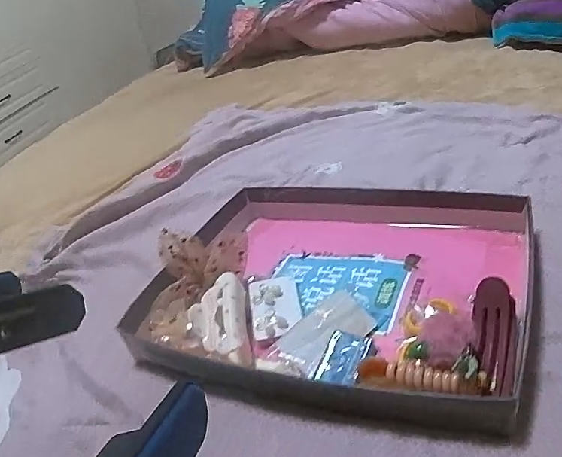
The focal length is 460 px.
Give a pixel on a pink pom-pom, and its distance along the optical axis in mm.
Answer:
(450, 334), 253 mm

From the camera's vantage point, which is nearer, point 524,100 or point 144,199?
point 144,199

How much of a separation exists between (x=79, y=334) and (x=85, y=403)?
9.4 centimetres

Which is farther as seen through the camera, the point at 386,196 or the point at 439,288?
the point at 386,196

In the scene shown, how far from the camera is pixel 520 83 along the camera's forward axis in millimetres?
769

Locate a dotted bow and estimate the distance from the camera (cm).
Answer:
(194,251), 40.3 cm

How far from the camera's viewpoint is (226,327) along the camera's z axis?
1.101ft

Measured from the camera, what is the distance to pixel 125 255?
0.508m

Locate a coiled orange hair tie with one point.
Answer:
(435, 377)

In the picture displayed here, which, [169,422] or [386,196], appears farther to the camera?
[386,196]

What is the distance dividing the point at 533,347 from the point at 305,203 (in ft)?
0.916

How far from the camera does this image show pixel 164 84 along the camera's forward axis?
60.05 inches

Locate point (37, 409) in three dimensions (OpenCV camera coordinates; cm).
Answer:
(-22.6, 14.9, 34.7)

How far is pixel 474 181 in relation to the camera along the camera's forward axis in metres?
0.475

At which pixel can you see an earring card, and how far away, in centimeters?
(271, 312), 35.9 centimeters

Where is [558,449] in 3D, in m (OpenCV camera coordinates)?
(0.152, 0.127, 0.206)

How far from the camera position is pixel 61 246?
1.843ft

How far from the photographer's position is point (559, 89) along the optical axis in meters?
0.719

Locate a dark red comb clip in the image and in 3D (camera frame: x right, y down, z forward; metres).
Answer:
(495, 327), at (0.143, 0.067, 0.283)

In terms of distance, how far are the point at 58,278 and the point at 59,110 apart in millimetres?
2245

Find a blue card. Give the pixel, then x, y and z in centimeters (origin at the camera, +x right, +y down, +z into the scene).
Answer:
(358, 286), at (6.4, 4.8, 37.7)

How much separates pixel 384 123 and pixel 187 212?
0.316 metres

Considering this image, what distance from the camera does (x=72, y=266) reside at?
20.99 inches
